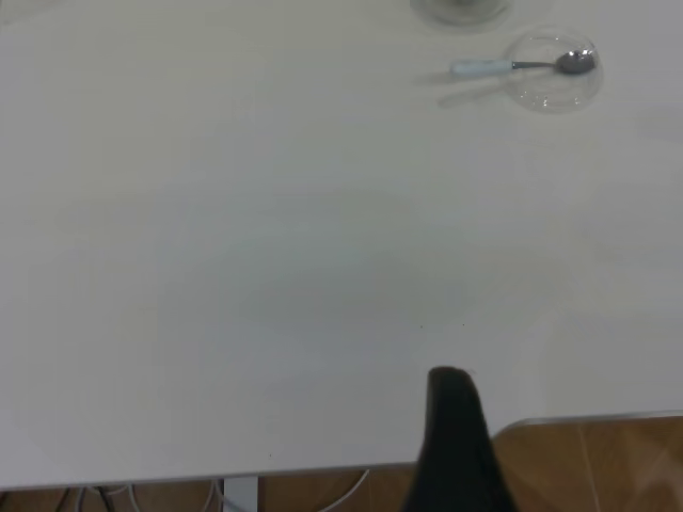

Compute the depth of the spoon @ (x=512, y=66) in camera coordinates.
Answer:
58.8 cm.
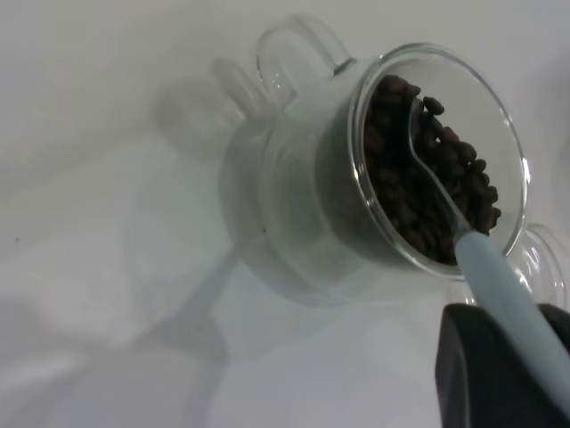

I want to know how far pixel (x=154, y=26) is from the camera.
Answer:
23.6 cm.
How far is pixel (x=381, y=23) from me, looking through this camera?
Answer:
30.7 cm.
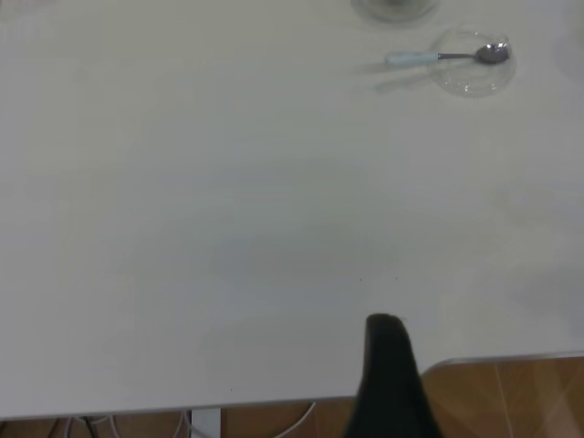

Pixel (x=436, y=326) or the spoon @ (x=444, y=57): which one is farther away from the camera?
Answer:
The spoon @ (x=444, y=57).
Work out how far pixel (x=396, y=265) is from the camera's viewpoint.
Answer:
49.2 cm.
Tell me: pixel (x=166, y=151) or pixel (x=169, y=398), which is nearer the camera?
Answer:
Pixel (x=169, y=398).
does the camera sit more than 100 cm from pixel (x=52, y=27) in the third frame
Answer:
No.
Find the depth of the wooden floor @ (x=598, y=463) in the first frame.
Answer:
122.8 cm.
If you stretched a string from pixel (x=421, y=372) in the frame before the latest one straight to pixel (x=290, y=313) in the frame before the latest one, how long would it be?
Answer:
7.9 cm.
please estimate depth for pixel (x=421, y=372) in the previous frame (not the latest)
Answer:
27.2 cm.
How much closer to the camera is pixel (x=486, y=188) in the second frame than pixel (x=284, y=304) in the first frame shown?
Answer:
28.6 cm.
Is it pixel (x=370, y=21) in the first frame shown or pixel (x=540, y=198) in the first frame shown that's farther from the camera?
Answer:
Pixel (x=370, y=21) in the first frame shown.
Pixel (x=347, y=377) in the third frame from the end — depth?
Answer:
47.3 cm.
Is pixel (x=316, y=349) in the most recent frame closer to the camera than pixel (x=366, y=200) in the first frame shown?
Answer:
Yes.
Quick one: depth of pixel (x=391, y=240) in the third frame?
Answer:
50.3 cm.
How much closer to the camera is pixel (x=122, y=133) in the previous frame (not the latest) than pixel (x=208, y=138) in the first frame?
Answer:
34.6 cm.
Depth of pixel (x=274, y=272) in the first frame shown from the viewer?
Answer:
51.0 cm.
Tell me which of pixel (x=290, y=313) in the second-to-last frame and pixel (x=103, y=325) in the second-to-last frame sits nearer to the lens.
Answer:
Pixel (x=103, y=325) in the second-to-last frame.
